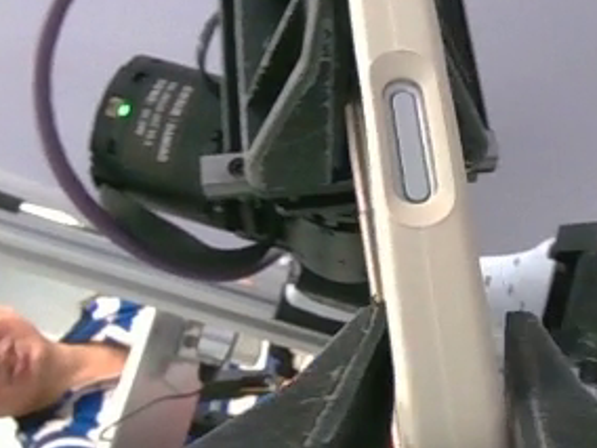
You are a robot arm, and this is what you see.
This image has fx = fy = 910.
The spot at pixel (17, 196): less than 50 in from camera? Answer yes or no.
Yes
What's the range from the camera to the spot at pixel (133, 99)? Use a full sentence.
The distance between the camera and the spot at pixel (133, 99) comes out to 13.4 in.
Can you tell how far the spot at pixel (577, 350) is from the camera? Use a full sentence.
The spot at pixel (577, 350) lies at roughly 15.7 in from the camera.
